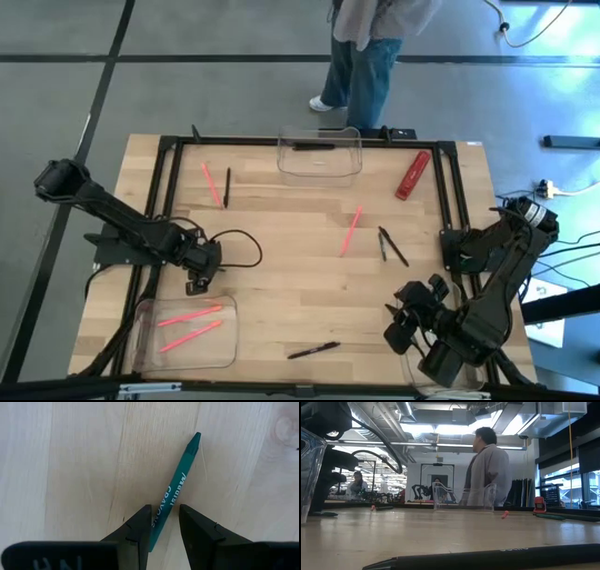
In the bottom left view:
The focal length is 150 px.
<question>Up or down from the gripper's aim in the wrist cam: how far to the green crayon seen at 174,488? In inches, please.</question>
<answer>up by 0.8</answer>
